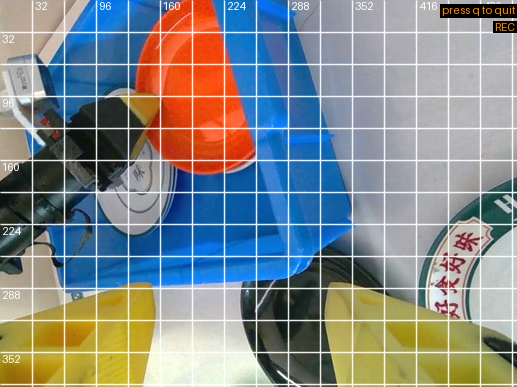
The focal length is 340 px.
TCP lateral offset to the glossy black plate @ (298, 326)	right: 5 cm
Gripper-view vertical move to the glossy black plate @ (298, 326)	down
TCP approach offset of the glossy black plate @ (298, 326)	14 cm
